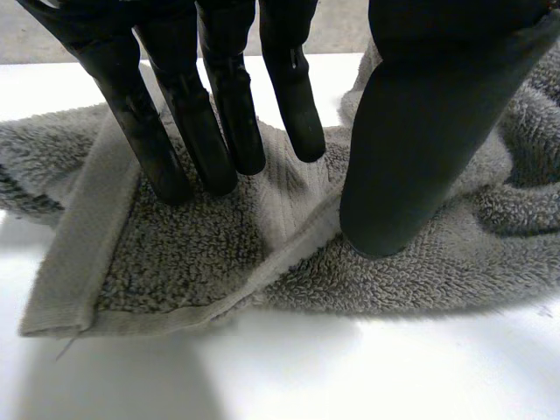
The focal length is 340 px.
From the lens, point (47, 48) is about 581 millimeters away.
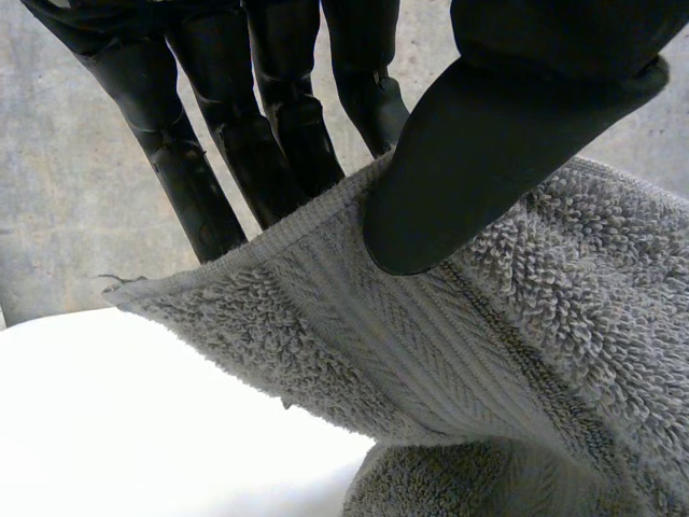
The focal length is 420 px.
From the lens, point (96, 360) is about 469 millimeters away.
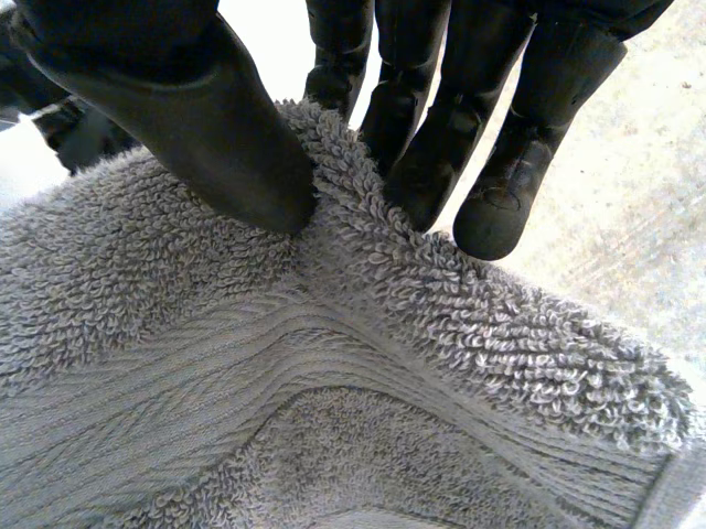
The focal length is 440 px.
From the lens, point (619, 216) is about 647 millimeters away.
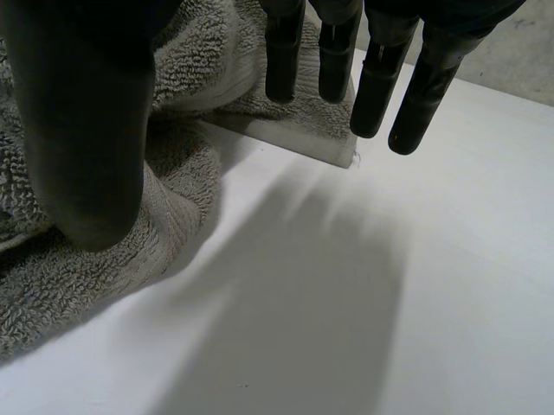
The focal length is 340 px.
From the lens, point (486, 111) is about 530 millimeters away.
